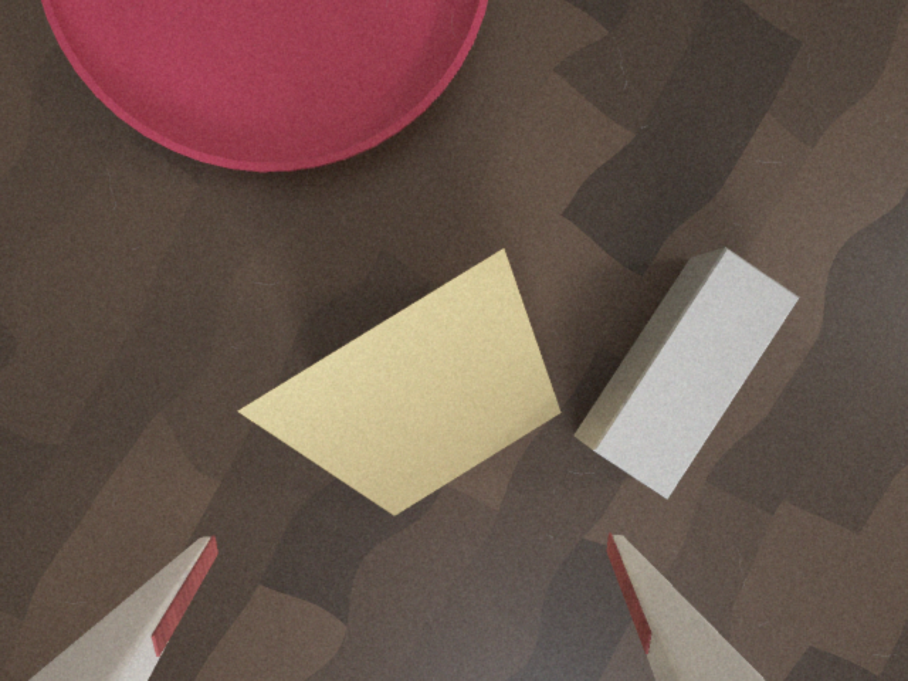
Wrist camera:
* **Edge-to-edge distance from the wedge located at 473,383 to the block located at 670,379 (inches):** 0.4 inches
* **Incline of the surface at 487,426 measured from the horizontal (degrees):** 52 deg
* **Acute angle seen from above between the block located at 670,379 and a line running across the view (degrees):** 57 deg
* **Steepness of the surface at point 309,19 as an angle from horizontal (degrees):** 0 deg
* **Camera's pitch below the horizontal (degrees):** 88 deg
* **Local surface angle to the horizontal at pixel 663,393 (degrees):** 0 deg
